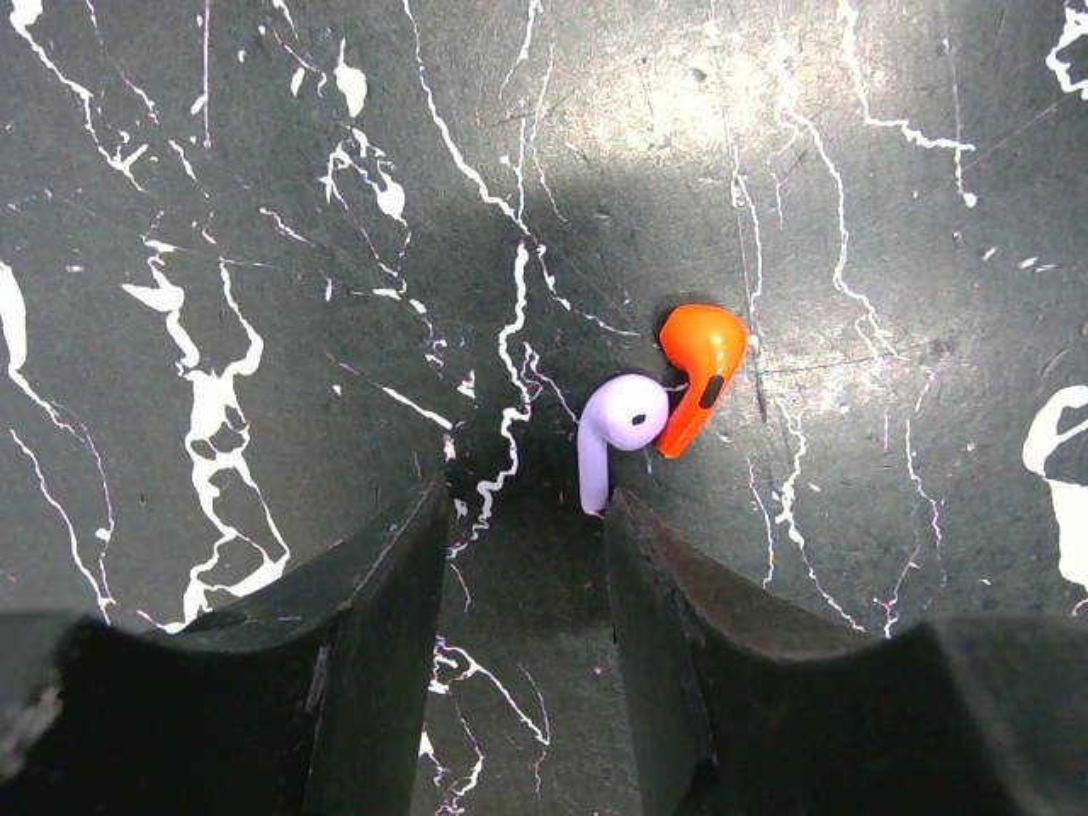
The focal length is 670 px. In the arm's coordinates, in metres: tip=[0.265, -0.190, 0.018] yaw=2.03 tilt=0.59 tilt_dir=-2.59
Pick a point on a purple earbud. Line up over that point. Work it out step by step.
Purple earbud: at (624, 415)
Going straight down, the gripper lands at: (524, 490)
Gap right in the picture ≈ 0.021 m
Gap up in the picture ≈ 0.022 m
Picture right, in the arm's axes = (cos(yaw), sin(yaw)) = (cos(2.03), sin(2.03)) = (-0.443, 0.896)
Picture up, in the arm's axes = (-sin(yaw), cos(yaw)) = (-0.896, -0.443)
Move = gap right × picture right + gap up × picture up = 0.021 × (-0.443, 0.896) + 0.022 × (-0.896, -0.443) = (-0.029, 0.009) m
New position = tip + move = (0.265, -0.190) + (-0.029, 0.009) = (0.236, -0.181) m
Distance to move = √((-0.029)² + 0.009²) = 0.030 m
Lined up before moving (within 0.02 m)? 0.030 ≥ 0.02, so no
